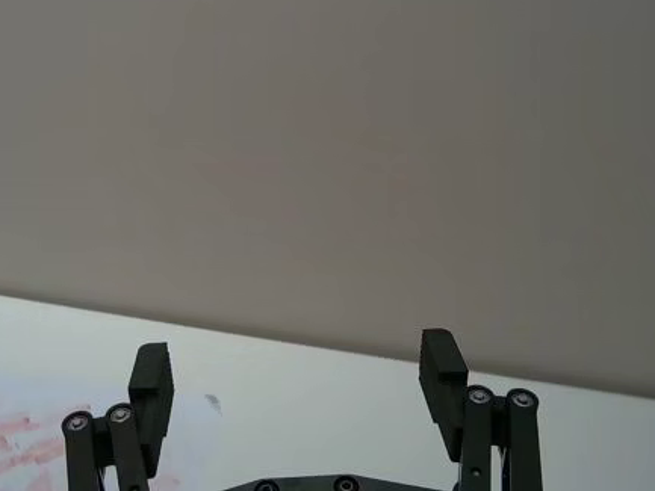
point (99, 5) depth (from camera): 37 centimetres
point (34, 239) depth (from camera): 48 centimetres
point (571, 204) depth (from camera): 37 centimetres
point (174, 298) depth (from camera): 47 centimetres
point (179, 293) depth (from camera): 47 centimetres
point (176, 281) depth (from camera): 47 centimetres
